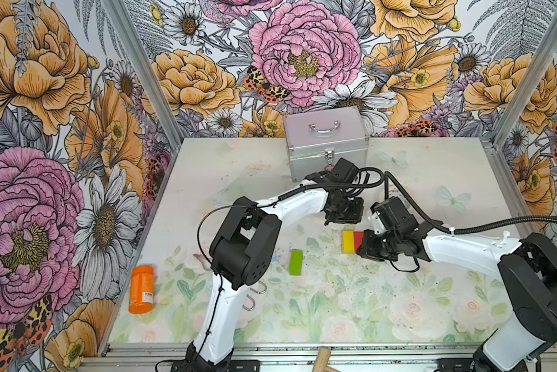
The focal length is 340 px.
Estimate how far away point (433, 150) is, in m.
1.225
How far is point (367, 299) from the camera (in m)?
0.871
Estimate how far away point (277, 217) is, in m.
0.577
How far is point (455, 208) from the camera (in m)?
1.059
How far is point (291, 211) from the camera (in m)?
0.620
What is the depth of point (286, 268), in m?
0.917
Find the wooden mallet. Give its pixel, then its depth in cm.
(321, 369), 75.1 cm
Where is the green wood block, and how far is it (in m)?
(297, 258), 0.939 m
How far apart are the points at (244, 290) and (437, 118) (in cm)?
91.8
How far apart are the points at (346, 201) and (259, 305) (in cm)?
34.4
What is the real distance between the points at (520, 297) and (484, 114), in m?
0.862
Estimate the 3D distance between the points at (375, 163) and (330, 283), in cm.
45.1
